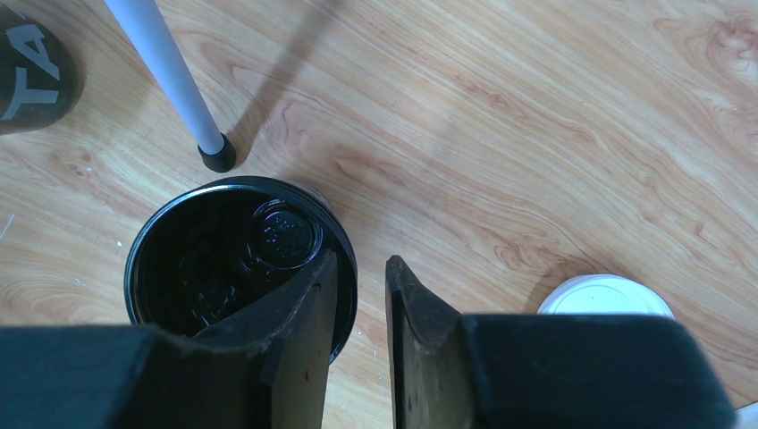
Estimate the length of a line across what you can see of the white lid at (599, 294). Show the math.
Real span ≈ 6.9 cm
Opposite edges: (550, 293), (659, 297)
Span in pixels = √((659 - 550)² + (297 - 293)²) = 109 px
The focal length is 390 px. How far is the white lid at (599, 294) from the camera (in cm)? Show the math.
Depth = focal length × real span / span in pixels = 390 × 6.9 / 109 = 24.7 cm
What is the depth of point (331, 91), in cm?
24.0
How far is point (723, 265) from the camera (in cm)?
27.8
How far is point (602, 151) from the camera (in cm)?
25.6
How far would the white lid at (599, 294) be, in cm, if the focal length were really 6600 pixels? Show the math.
Depth = focal length × real span / span in pixels = 6600 × 6.9 / 109 = 417.8 cm
